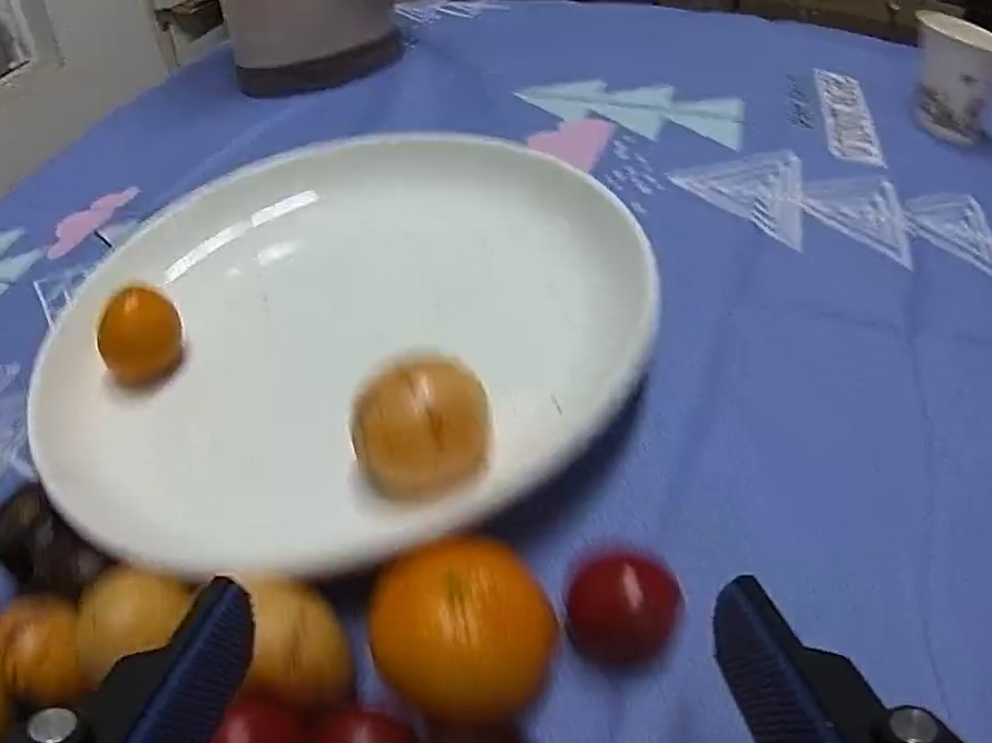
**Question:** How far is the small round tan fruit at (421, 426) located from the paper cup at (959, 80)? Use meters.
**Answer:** They're about 0.444 m apart.

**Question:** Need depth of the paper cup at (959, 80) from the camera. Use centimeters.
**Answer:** Looks like 34.6 cm.

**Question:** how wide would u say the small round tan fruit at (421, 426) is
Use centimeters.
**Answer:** Maybe 4.1 cm.

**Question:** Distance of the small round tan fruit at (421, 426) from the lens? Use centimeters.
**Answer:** 19.7 cm, roughly.

